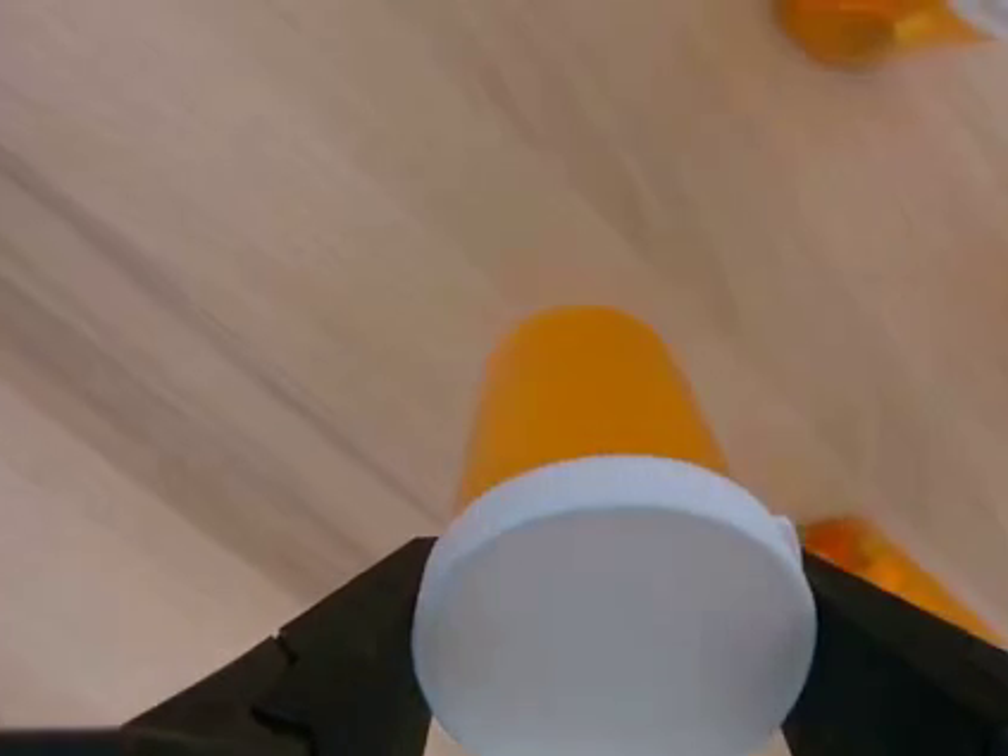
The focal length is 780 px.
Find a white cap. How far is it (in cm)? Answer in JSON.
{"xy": [616, 623], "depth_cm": 8.2}
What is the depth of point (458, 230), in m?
0.166
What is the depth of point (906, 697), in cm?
7.0
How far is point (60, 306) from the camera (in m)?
0.212
